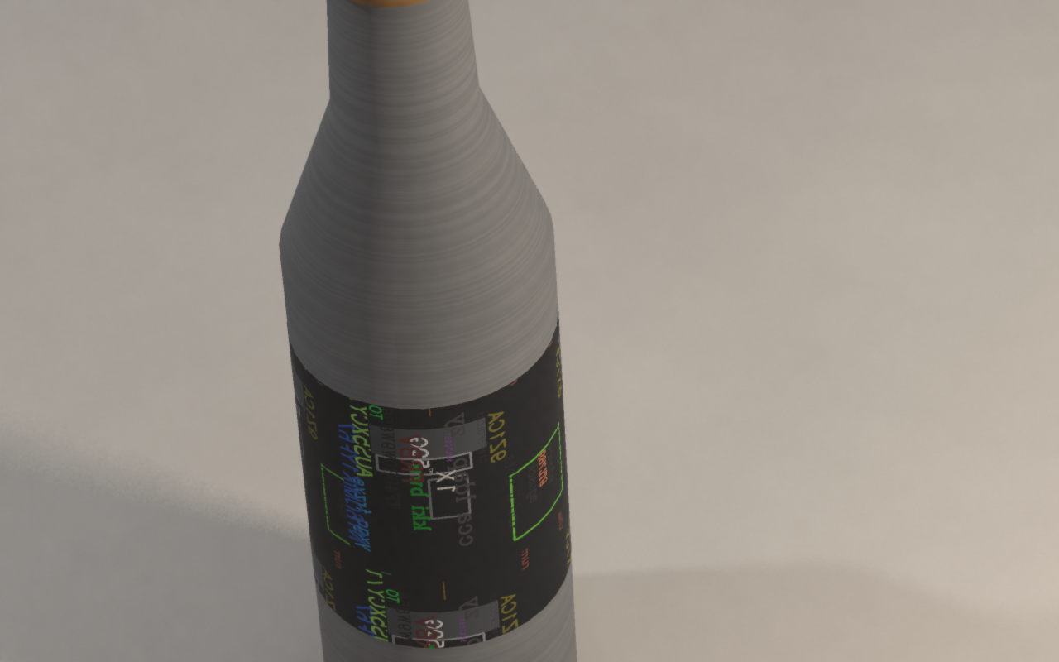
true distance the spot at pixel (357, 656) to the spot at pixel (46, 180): 0.229 m.
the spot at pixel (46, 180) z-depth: 1.243 m.
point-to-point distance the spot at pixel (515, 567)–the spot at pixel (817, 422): 0.142 m.
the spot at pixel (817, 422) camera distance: 1.161 m.
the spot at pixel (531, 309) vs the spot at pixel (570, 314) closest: The spot at pixel (531, 309).
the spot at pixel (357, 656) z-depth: 1.066 m.
